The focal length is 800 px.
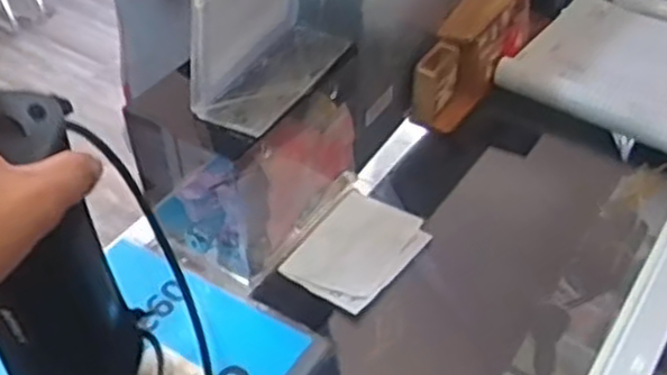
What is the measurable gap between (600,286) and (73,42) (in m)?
2.134

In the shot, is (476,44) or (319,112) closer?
(319,112)

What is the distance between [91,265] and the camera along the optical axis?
46.7 cm

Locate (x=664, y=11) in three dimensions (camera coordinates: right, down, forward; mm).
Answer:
(384, -204, 916)

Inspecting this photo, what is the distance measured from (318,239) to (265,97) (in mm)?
139

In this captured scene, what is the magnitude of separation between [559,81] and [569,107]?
1.34 inches

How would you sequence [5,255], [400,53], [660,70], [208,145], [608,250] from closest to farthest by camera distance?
[5,255] → [208,145] → [400,53] → [660,70] → [608,250]

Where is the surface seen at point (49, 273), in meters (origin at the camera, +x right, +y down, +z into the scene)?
(-0.156, 0.047, 0.450)

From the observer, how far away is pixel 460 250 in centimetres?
132.9

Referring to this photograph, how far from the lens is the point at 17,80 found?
2412 mm

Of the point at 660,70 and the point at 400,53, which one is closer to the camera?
the point at 400,53

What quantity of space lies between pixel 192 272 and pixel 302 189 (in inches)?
4.25

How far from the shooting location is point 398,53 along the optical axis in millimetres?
715

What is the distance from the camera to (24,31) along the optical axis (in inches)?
105.18

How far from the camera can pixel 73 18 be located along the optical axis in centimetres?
278.4

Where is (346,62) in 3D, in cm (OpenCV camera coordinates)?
(1.0, -9.6, 61.6)

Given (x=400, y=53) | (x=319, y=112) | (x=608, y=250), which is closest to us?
(x=319, y=112)

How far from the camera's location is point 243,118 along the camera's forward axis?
55.3 cm

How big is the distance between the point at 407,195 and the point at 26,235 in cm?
48.2

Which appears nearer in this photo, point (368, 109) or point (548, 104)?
point (368, 109)

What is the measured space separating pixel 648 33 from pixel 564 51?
10.2 centimetres

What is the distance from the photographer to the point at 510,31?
2.686 ft

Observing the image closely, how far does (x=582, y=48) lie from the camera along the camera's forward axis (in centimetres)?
83.1
